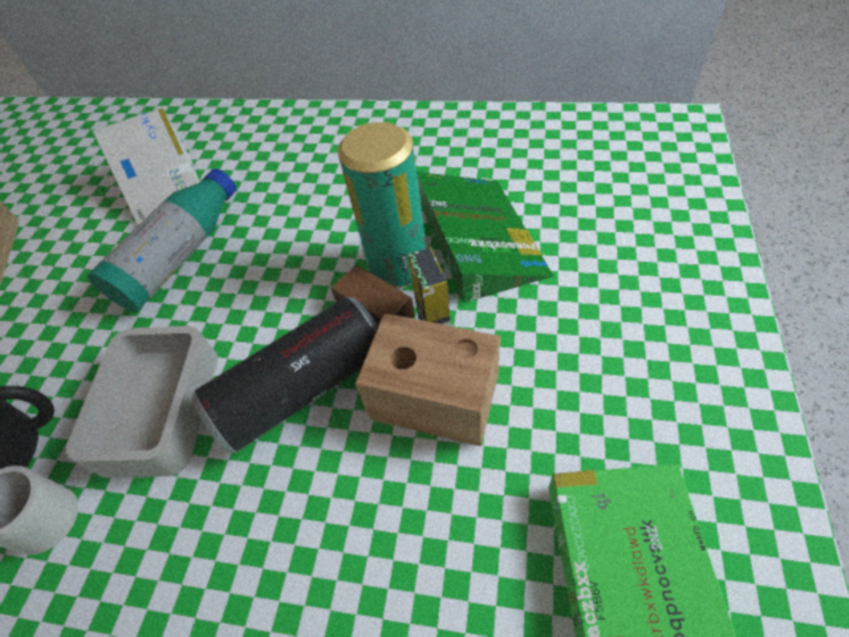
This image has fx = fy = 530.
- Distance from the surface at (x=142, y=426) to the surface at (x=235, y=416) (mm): 99
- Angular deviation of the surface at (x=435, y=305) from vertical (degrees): 0
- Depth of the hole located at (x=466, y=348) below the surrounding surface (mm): 4
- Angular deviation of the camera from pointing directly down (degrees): 36
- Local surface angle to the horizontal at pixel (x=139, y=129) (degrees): 41
